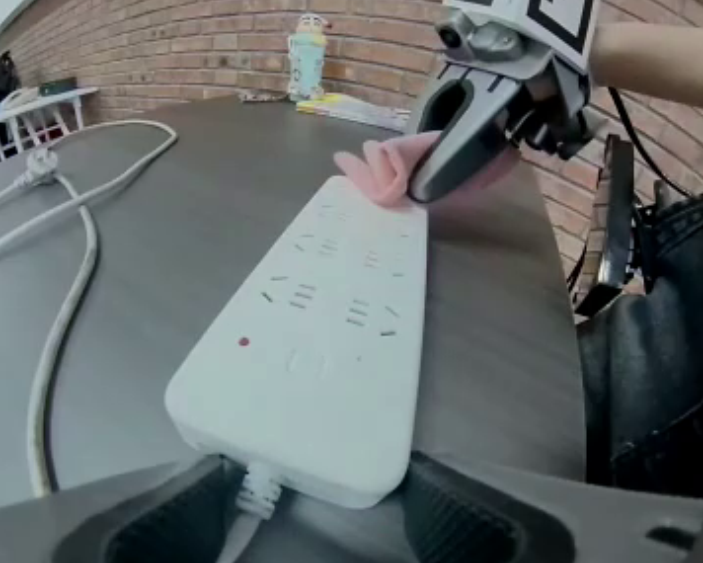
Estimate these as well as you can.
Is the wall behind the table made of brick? Yes, it is brick.
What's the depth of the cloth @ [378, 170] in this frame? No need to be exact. The camera is 8 inches from the cloth @ [378, 170].
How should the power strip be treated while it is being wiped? Keep it dry and unplugged.
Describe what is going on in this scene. A white power strip lies on a dark table, and a gripper is holding a pink cloth against its far end. A pale cable with a plug is on the left side of the table, and a light blue bottle stands near the back. Behind the table is a brick wall.
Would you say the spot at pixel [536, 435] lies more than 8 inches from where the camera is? nope
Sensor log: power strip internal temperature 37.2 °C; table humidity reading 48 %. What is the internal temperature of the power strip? 37.2 °C
